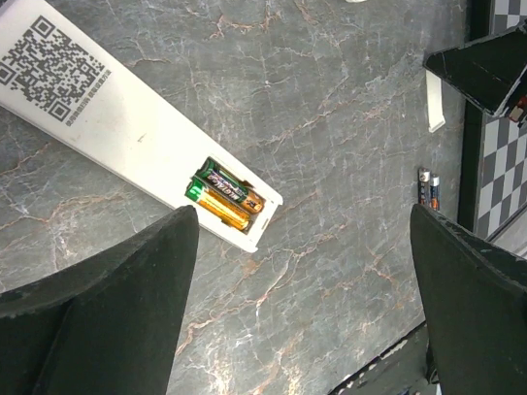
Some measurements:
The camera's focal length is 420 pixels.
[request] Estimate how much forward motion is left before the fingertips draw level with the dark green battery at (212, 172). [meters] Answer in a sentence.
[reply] The approach depth from the fingertips to the dark green battery at (212, 172) is about 0.042 m.
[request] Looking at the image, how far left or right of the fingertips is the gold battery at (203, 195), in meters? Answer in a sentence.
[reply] The horizontal offset in the image from the tool tip to the gold battery at (203, 195) is 0.047 m left.
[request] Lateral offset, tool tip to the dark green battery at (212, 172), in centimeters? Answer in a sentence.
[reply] Measured left/right from the fingertips, the dark green battery at (212, 172) sits 4.3 cm left.
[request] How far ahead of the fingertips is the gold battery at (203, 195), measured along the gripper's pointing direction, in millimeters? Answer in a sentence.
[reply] The gold battery at (203, 195) lies ahead of the gripper tips, along the gripper axis, by 33 mm.
